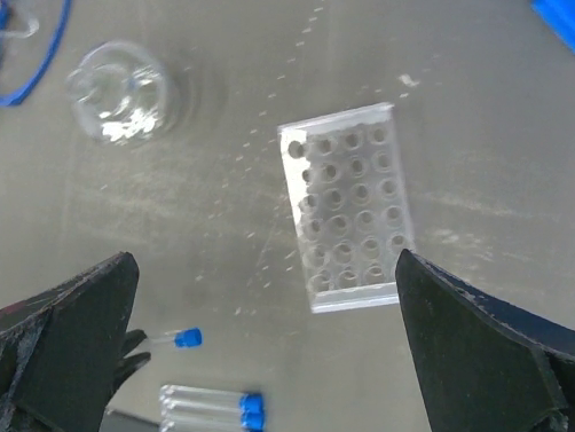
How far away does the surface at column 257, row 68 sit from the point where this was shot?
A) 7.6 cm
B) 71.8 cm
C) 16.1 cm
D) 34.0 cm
D)
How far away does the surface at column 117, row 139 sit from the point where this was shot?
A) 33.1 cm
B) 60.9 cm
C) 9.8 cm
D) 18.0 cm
A)
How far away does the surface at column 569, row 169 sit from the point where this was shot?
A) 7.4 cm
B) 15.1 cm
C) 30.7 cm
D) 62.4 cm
C)
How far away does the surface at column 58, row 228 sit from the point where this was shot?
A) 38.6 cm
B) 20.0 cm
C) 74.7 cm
A)
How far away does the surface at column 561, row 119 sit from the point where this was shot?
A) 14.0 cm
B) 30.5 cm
B)
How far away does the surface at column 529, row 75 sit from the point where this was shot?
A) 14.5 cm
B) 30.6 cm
B)
